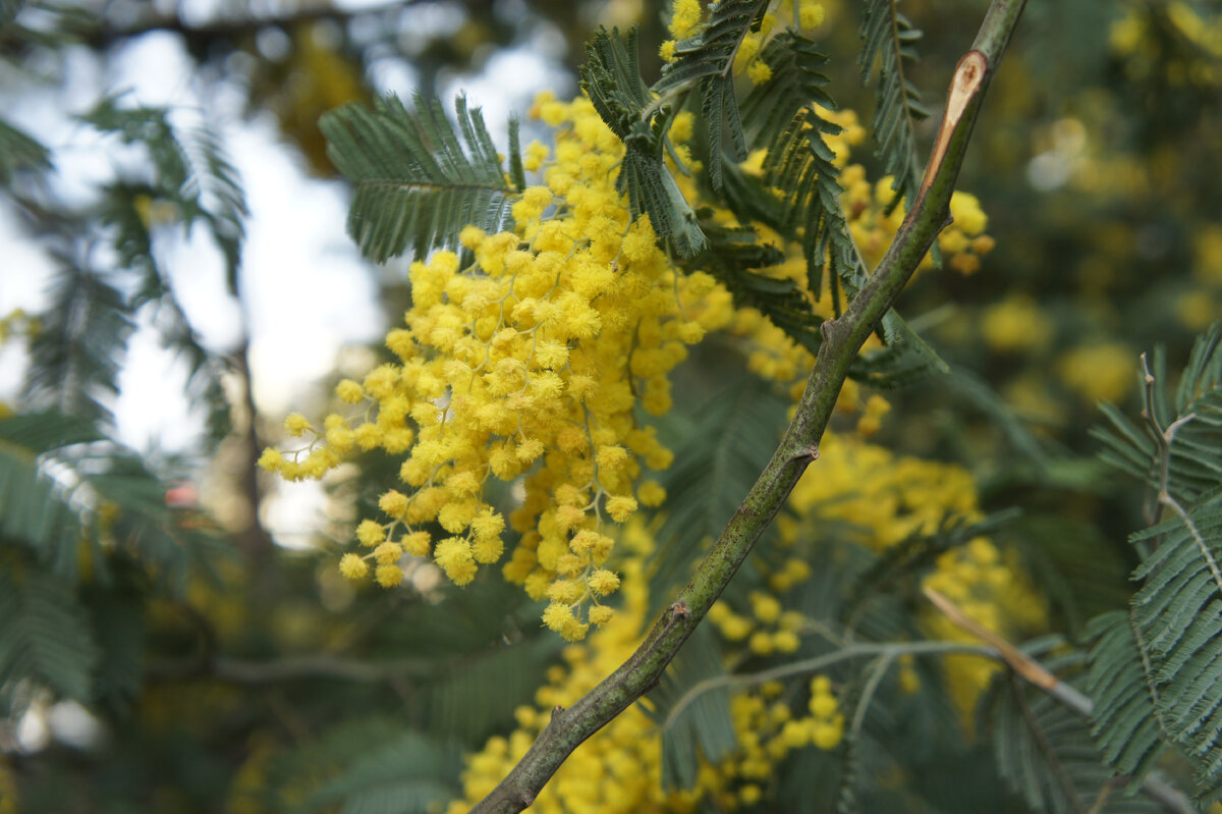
* **Distance (pixel (373, 239), the fluffy yellow blossom located at (531, 372)):** 79 mm.
* **sensor-to-leaf frond located at (640, 139) distance:** 230 mm.
* **the fluffy yellow blossom located at (531, 372) depth estimate:** 245 mm.
* **pixel (786, 147) z-depth:** 270 mm.
* **camera-to-pixel (1189, 480) distance:** 305 mm.
* **pixel (373, 239) depth value:** 292 mm.
* **depth reading for pixel (502, 372):** 240 mm.
